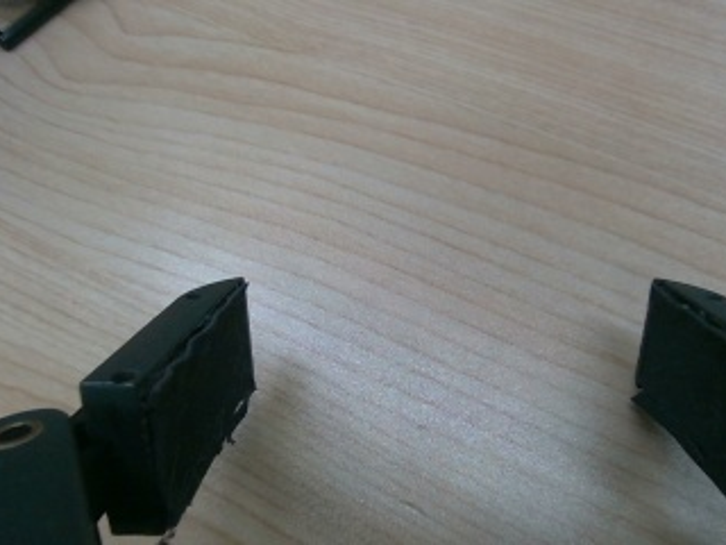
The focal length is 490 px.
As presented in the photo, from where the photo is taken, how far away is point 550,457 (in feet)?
0.318

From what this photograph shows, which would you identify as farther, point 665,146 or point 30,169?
point 30,169

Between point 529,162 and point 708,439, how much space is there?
80 millimetres

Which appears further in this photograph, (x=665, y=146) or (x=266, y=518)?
(x=665, y=146)

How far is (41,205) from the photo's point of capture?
0.462 ft

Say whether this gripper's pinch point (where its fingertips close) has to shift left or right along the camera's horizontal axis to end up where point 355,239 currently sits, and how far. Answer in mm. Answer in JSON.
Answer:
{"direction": "left", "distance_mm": 20}

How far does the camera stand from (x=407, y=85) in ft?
0.477

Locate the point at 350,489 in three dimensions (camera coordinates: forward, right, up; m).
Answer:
(0.100, -0.002, -0.044)

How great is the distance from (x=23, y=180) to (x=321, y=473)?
0.118 metres

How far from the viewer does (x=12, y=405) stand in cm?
11.7

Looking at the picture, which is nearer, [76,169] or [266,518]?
[266,518]

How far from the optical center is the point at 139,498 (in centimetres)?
6.5

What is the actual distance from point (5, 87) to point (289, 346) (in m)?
0.132

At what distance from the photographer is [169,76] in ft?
0.521

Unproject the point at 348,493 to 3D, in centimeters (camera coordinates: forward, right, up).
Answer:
(9.9, -0.3, -4.4)

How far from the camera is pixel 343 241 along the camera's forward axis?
124mm

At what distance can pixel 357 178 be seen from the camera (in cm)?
13.2

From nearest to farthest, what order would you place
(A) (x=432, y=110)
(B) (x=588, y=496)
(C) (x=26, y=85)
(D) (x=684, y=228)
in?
(B) (x=588, y=496), (D) (x=684, y=228), (A) (x=432, y=110), (C) (x=26, y=85)

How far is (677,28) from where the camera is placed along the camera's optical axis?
0.470 ft

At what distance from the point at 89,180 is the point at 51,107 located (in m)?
0.035

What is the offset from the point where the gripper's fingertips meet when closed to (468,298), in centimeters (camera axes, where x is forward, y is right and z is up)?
(0.2, 0.7, 0.0)

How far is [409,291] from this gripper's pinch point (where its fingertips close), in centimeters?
0.9

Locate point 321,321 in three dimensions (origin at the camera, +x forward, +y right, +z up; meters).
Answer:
(0.116, -0.009, -0.011)

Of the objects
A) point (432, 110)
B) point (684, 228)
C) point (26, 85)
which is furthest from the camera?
point (26, 85)

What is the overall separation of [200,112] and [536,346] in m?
0.116

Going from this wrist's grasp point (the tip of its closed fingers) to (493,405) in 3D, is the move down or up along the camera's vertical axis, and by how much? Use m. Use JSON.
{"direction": "down", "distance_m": 0.022}

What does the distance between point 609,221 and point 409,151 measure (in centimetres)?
5.5
